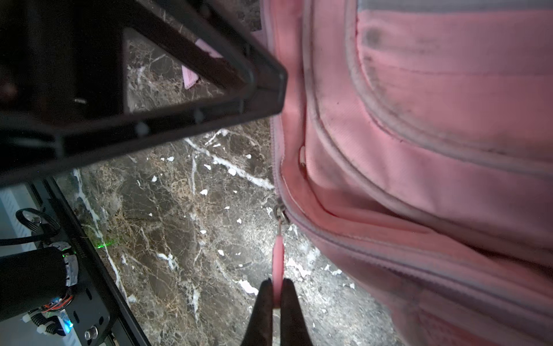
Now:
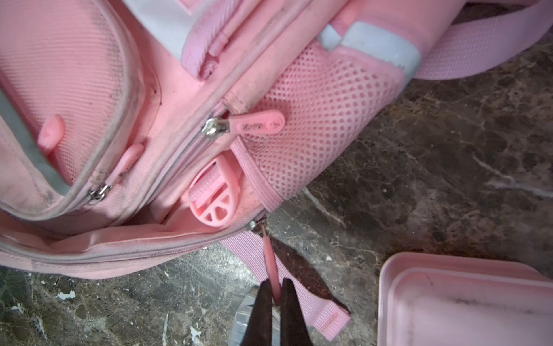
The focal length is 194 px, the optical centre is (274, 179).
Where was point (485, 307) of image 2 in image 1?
out of view
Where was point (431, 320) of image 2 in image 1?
out of view
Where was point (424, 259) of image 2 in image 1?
out of view
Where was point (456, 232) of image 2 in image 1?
out of view
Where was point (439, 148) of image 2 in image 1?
out of view
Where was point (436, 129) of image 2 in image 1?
out of view
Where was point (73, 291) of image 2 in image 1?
hidden
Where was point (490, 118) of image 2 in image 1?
out of view
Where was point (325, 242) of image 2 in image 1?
out of view
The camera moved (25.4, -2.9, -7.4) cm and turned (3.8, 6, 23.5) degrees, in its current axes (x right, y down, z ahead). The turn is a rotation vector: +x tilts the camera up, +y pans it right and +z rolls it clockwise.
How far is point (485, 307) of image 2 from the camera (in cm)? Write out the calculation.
In image 1: out of view, so can't triangulate
Depth ≈ 10.0 cm
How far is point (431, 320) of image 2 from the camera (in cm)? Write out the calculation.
In image 1: out of view, so can't triangulate
Depth ≈ 10.6 cm
